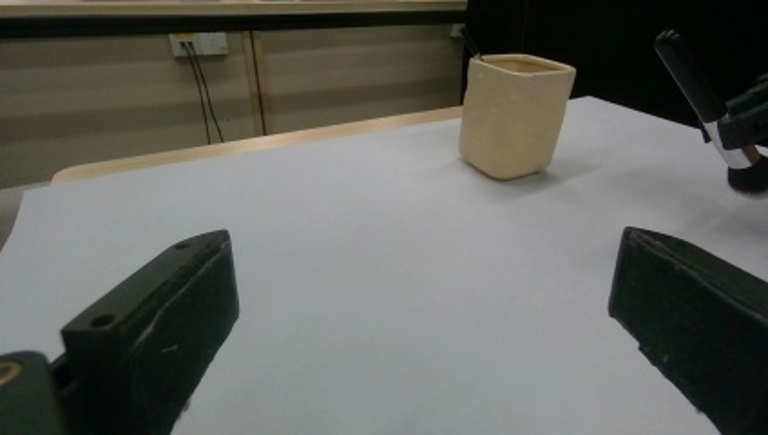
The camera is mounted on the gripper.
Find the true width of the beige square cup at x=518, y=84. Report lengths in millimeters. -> 94 millimeters
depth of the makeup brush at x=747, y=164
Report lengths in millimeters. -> 300 millimeters
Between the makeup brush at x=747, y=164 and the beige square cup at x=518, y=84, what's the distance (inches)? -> 7.2 inches
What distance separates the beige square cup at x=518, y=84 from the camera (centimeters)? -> 34.6 centimeters
